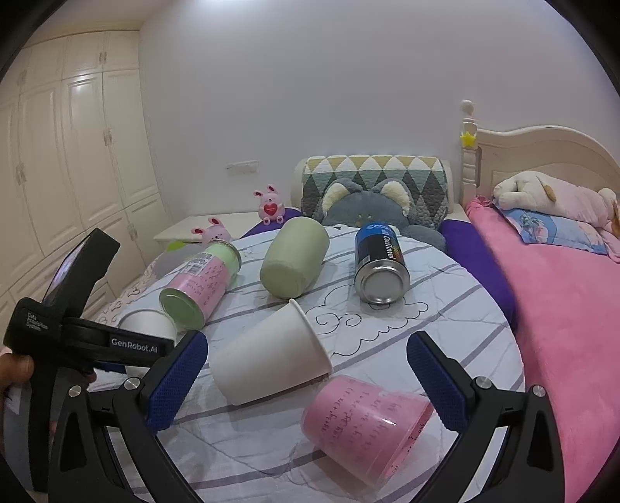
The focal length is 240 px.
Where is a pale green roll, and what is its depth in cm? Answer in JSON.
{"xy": [293, 259], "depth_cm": 28.2}
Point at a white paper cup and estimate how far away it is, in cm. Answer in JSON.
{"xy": [281, 353], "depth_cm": 16.4}
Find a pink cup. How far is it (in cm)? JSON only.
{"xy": [364, 426], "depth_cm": 10.4}
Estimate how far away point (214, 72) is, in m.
1.02
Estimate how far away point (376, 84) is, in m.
0.84
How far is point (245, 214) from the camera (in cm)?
147.6
